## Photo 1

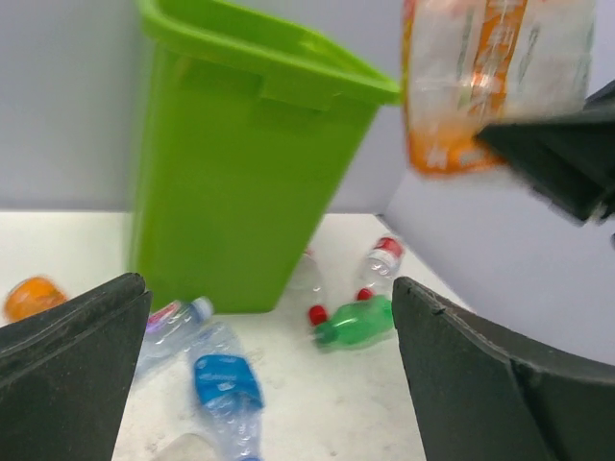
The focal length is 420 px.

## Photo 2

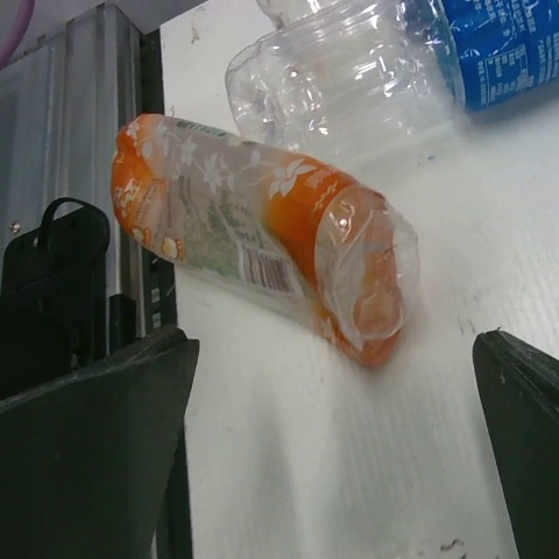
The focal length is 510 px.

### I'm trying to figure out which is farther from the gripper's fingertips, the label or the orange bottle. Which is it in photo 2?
The label.

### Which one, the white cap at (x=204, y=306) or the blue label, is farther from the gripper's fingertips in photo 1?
The white cap.

